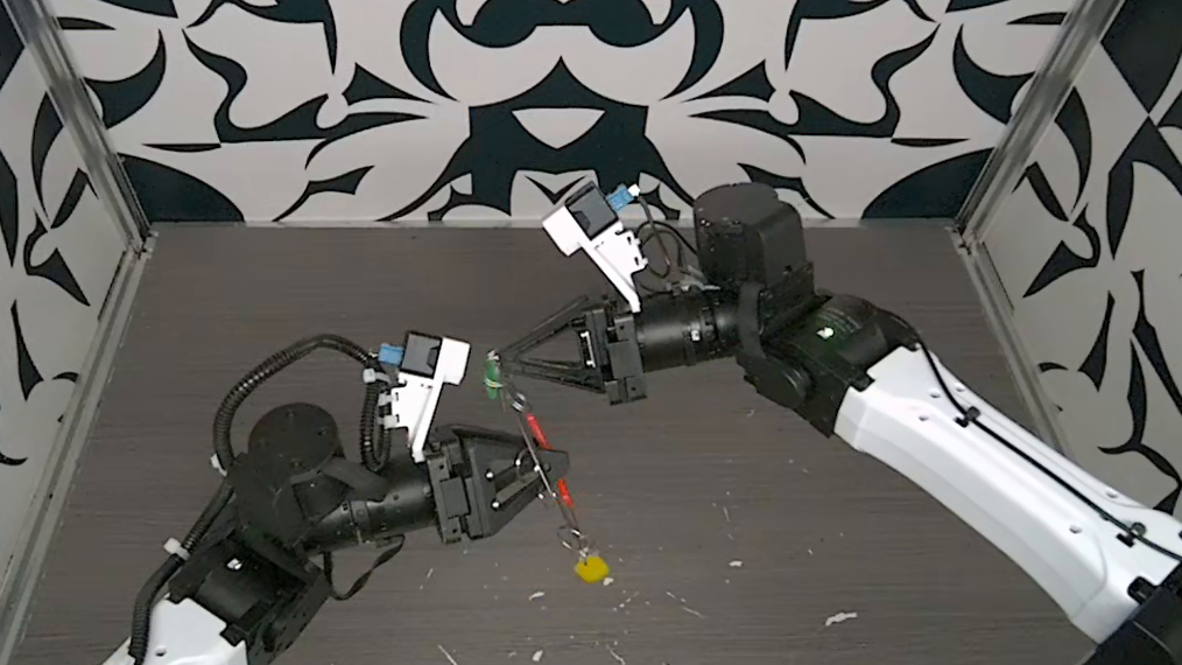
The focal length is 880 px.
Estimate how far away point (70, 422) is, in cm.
109.1
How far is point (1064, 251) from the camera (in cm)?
108.6
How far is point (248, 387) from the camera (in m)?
0.51
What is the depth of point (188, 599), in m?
0.55
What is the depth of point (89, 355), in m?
1.16
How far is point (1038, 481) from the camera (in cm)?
47.9
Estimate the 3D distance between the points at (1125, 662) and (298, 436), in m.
0.46
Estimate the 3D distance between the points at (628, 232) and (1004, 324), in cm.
80.2
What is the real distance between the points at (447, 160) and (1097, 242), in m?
0.80
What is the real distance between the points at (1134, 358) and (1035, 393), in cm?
16.6
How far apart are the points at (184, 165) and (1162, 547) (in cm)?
112.4
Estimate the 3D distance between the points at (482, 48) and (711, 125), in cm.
31.9
